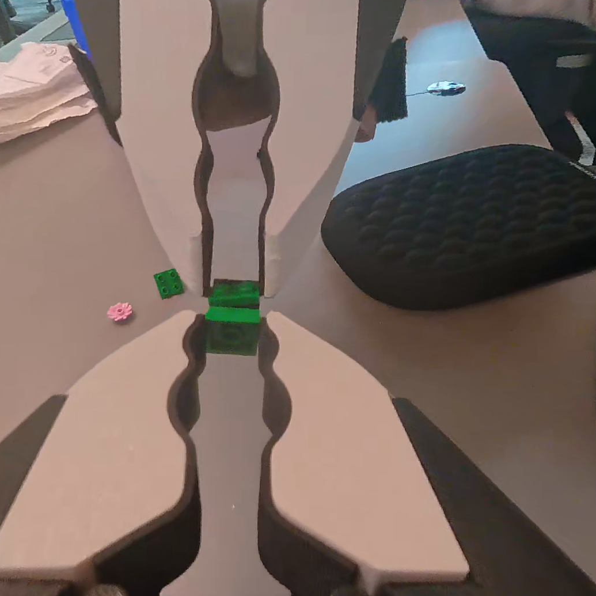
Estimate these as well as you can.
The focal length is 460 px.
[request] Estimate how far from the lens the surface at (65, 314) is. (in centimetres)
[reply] Approx. 28 centimetres.
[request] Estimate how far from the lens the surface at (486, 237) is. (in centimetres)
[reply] Approx. 29 centimetres.
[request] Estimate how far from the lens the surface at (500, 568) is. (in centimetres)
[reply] Approx. 6 centimetres.
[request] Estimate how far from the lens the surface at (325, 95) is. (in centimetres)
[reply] Approx. 14 centimetres.
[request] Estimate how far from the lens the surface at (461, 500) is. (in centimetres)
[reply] Approx. 7 centimetres.
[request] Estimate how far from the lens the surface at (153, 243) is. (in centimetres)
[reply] Approx. 34 centimetres.
